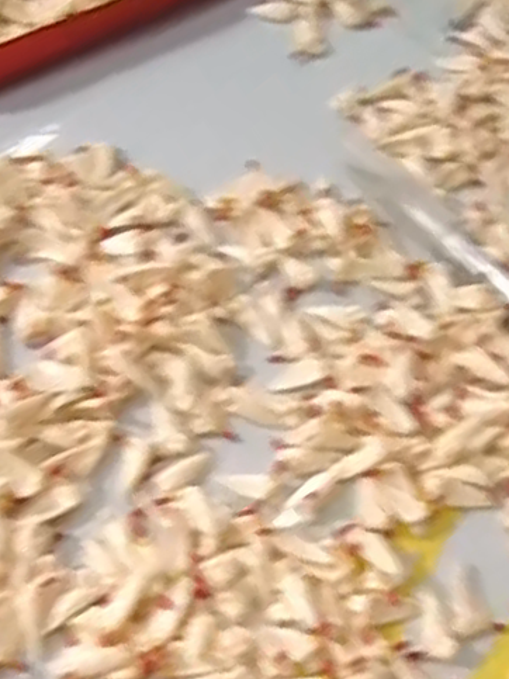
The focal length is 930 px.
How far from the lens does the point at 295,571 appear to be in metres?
0.20

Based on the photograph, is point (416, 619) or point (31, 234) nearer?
point (416, 619)

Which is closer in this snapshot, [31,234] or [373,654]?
[373,654]

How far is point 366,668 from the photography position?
194 mm

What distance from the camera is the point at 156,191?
260 millimetres

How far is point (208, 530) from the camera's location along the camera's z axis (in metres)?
0.20

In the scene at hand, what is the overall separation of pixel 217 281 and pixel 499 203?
3.40 inches

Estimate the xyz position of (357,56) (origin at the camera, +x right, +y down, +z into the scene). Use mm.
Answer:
(33, -91, 302)

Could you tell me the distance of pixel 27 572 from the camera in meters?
0.20

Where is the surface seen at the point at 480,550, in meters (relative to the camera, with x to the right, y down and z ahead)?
(0.052, 0.048, 0.217)

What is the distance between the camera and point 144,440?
21.9 cm

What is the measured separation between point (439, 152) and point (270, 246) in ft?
0.21

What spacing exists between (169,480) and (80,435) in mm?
24

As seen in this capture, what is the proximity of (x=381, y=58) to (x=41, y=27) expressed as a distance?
0.11m

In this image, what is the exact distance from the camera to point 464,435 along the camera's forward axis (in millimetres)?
222

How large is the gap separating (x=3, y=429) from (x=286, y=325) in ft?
0.25

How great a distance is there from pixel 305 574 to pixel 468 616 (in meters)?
0.04

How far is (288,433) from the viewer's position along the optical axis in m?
0.23

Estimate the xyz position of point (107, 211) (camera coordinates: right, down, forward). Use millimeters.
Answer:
(-41, -36, 256)

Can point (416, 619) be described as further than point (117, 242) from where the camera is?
No

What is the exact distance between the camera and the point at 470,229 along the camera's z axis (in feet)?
0.85
